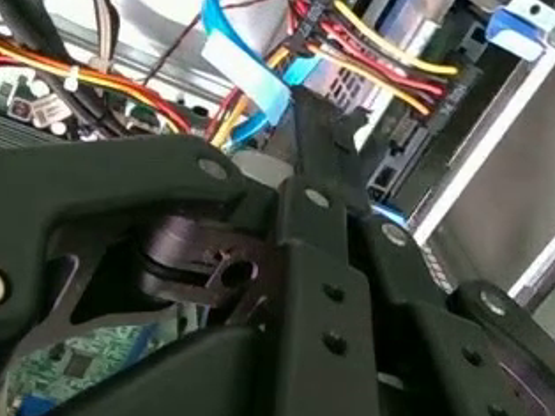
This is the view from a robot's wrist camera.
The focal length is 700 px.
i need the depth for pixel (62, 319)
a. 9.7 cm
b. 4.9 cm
a. 9.7 cm
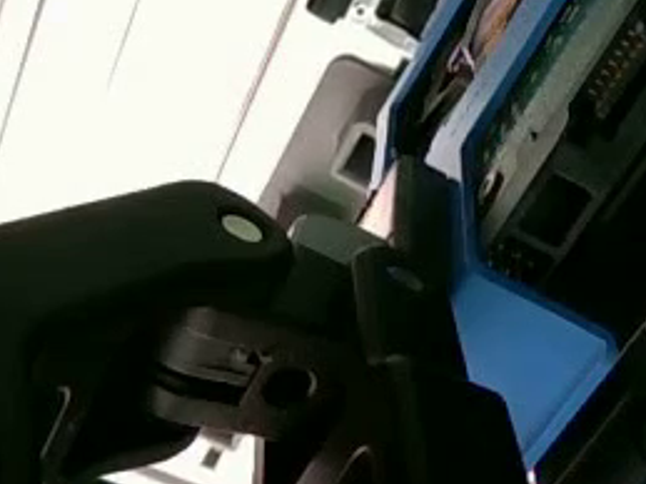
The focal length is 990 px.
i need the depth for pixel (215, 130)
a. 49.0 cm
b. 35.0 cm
a. 49.0 cm
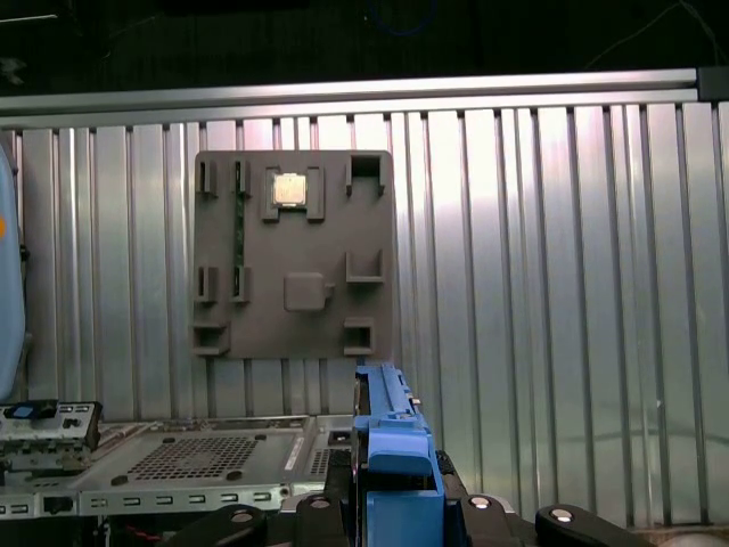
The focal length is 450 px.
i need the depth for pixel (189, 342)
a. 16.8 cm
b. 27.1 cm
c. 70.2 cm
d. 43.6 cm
d. 43.6 cm
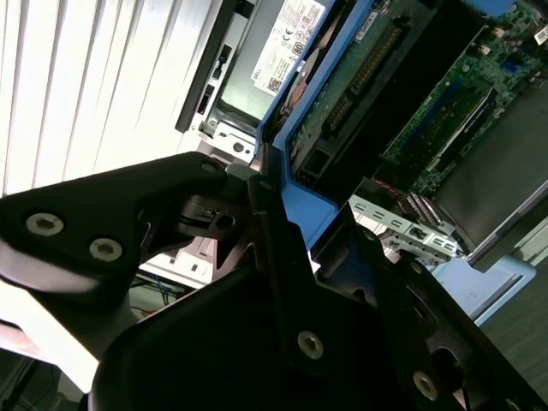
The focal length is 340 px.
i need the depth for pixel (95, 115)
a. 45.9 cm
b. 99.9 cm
a. 45.9 cm
